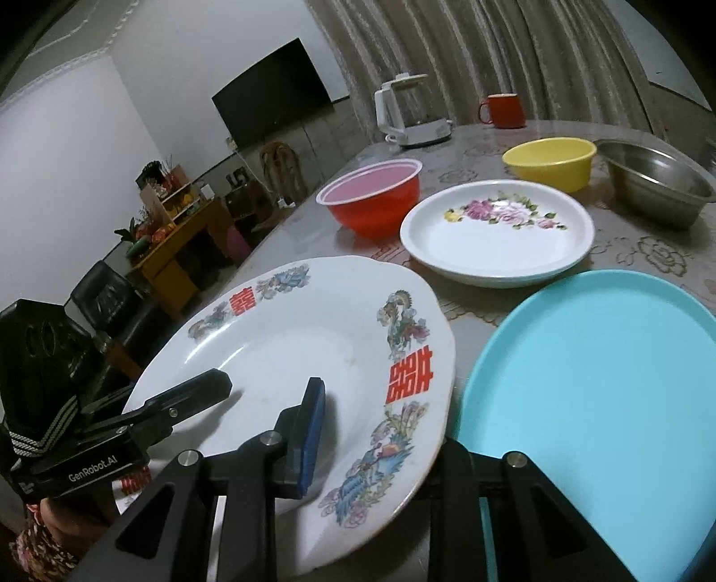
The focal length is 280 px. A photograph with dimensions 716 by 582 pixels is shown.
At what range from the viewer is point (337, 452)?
108mm

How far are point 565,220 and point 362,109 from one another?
1.86 meters

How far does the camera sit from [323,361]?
0.496 ft

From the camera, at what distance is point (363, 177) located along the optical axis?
30.7cm

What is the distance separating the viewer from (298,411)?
94 mm

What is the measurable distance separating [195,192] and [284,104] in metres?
1.57

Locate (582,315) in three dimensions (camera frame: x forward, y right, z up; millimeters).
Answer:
(118, 133, -1)

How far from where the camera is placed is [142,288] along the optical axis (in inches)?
80.63

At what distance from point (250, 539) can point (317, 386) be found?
73 mm

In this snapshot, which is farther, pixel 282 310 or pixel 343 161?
pixel 343 161

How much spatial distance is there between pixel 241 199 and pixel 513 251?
8.779 ft

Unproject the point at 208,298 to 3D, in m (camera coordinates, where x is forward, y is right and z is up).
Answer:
(2.425, -1.402, 0.146)

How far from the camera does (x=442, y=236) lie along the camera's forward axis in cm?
22.2

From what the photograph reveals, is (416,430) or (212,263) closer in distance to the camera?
(416,430)

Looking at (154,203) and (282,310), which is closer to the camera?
(282,310)

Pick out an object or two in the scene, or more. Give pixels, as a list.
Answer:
- blue plate (595, 403)

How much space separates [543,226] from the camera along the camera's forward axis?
0.18 metres

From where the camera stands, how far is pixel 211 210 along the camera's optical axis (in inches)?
96.43
